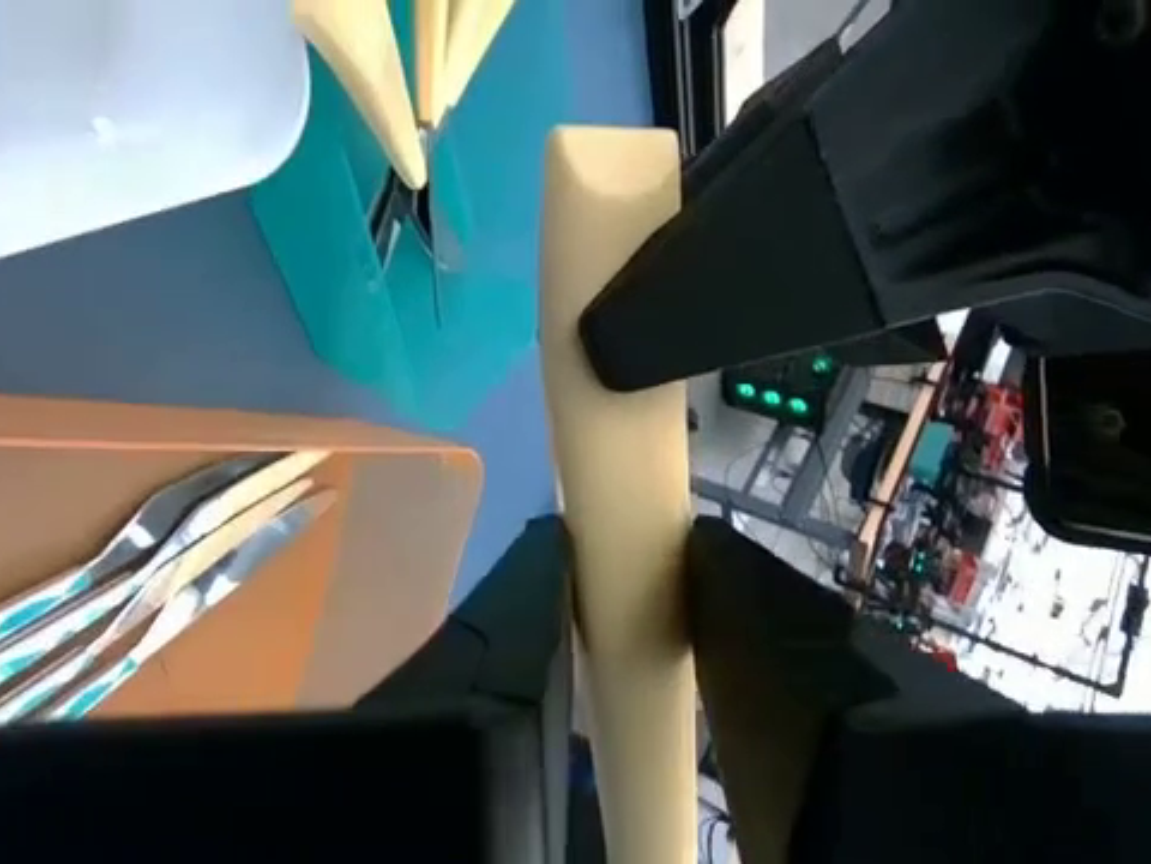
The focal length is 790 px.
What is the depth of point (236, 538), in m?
0.32
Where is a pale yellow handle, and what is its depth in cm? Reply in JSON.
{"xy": [610, 166], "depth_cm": 8.6}
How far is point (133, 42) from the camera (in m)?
0.21
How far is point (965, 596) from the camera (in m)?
3.45
